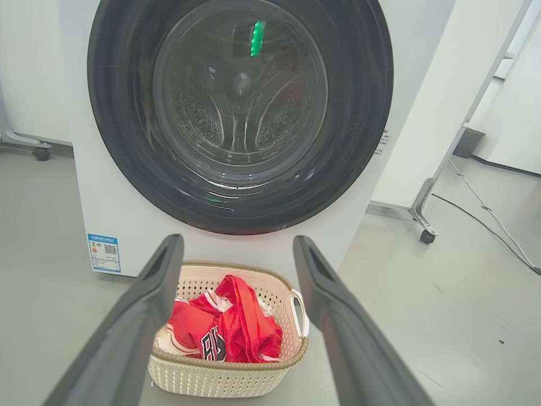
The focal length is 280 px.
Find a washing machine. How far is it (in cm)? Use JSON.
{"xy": [239, 96], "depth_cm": 51.5}
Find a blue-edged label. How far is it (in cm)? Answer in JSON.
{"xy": [103, 244], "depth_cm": 63.6}
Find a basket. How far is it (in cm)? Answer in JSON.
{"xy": [194, 376], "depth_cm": 41.3}
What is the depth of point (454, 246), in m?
1.23
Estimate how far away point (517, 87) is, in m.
2.45
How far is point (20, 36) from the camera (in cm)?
89.8
